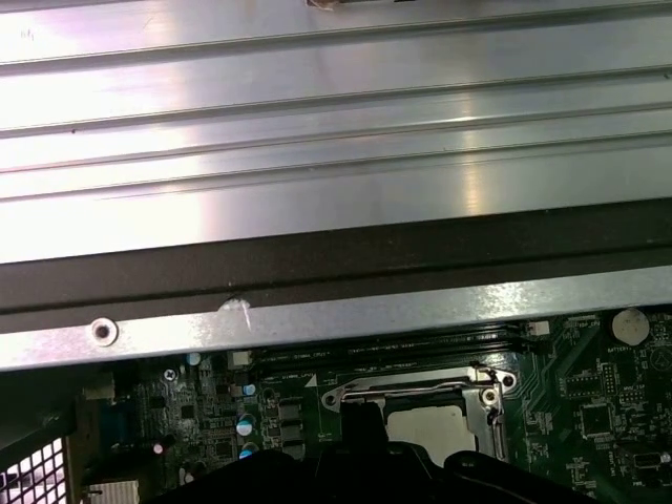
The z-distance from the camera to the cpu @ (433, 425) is twenty-one centimetres.
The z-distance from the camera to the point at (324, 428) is twenty-two centimetres.
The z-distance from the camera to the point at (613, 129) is twenty-five centimetres.
